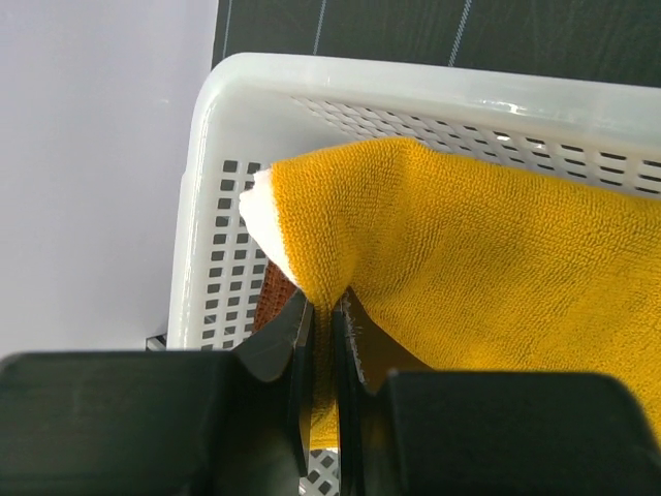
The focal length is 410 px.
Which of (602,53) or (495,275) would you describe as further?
(602,53)

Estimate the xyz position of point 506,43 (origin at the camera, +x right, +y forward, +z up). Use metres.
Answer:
(0.088, 0.202, 0.103)

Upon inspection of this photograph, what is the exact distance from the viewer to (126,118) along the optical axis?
14.42 inches

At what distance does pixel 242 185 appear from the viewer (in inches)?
8.60

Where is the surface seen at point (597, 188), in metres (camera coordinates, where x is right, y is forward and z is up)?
(0.087, 0.132, 0.019)

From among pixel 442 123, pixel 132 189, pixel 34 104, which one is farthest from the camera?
pixel 132 189

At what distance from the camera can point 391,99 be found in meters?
0.131

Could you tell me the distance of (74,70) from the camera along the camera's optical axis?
0.325 meters

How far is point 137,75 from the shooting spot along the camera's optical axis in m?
0.360

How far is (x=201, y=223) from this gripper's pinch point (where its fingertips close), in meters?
0.097

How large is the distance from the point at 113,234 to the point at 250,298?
0.227 meters

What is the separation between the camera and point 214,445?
37 millimetres

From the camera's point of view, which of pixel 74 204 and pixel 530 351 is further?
pixel 74 204

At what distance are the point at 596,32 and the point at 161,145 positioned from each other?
361mm

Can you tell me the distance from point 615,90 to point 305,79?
0.099 metres

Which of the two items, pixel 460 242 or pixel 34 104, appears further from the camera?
pixel 34 104

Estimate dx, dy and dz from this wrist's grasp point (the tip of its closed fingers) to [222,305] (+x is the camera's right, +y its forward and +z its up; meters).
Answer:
(-0.062, 0.091, -0.016)

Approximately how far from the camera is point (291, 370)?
0.246 ft

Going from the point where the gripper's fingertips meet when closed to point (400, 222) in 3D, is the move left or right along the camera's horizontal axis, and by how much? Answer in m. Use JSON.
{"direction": "right", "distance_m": 0.026}

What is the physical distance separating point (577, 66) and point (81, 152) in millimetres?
372

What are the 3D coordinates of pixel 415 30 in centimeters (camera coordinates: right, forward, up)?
(4.8, 23.1, 12.5)

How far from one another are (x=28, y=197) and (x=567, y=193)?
1.276ft

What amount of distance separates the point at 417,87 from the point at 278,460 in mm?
107

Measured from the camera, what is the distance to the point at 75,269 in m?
0.386

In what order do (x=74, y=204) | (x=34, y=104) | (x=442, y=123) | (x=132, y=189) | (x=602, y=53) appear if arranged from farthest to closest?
(x=132, y=189)
(x=74, y=204)
(x=34, y=104)
(x=602, y=53)
(x=442, y=123)

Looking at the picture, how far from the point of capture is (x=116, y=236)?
402 millimetres

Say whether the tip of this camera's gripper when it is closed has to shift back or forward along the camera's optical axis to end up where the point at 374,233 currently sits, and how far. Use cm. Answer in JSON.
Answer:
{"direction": "back", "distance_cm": 1.8}
